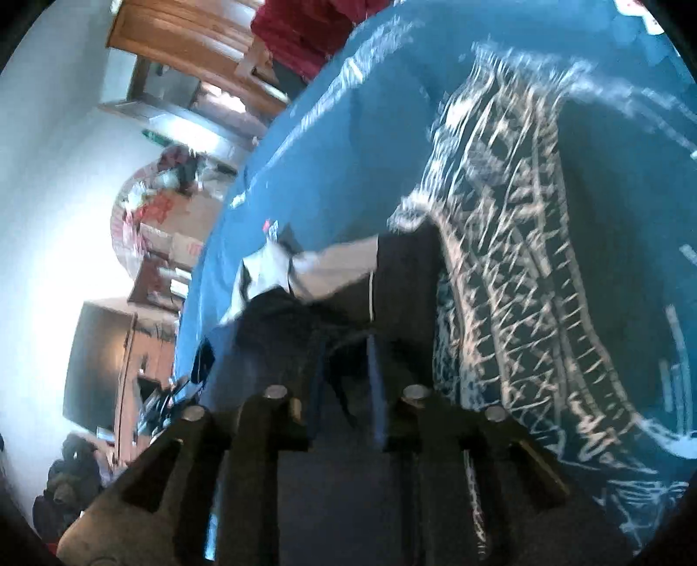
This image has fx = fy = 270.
The distance between the lens and the blue bedspread at pixel <349, 153> is 291 millimetres.
The distance between the lens and the point at <195, 196> is 1721 millimetres.
The distance between the lens and the point at <375, 124> is 261 millimetres.
In this photo, of the point at <569, 362> and the point at <508, 291>, the one closer to the camera is the point at <569, 362>.
Along the camera's viewing axis, the point at <489, 224> is 126 millimetres out.
Out of the point at <292, 212> and the point at <297, 126>, closest to the camera is the point at <292, 212>.
The point at <292, 212> and the point at <195, 196> are 1788 millimetres apart.
